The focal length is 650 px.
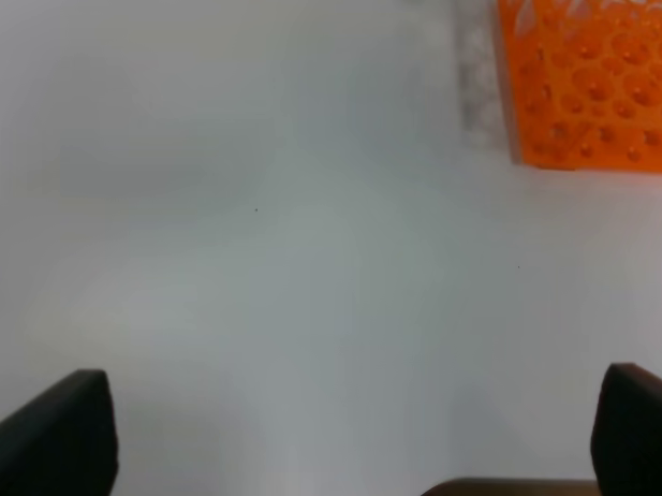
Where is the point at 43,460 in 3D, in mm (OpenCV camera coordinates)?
(-39, 29, 90)

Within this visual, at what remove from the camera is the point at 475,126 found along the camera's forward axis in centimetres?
35.1

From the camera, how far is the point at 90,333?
0.272 meters

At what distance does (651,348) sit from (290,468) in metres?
0.183

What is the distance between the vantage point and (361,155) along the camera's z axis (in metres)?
0.331

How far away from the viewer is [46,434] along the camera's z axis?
0.094 meters

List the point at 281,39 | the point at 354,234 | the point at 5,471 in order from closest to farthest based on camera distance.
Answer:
the point at 5,471, the point at 354,234, the point at 281,39

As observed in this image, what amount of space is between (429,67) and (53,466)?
1.042 feet

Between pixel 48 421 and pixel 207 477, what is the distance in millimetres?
171

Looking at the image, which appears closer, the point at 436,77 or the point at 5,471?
the point at 5,471

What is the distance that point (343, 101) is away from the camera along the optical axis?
1.128 feet

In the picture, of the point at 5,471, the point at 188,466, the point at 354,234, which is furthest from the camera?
the point at 354,234

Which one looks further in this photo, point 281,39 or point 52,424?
point 281,39

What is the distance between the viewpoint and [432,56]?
368mm

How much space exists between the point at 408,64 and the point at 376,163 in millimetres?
70

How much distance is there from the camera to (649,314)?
32.1 cm

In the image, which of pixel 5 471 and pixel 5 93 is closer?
pixel 5 471

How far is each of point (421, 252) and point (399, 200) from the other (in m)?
0.030

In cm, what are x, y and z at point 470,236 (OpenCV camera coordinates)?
(6.9, -0.6, 32.0)

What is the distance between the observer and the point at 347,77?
0.351m

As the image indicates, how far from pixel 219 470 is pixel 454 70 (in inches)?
9.63

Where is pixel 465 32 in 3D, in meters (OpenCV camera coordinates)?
(0.078, -0.125, 0.380)

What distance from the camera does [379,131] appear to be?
0.339 metres
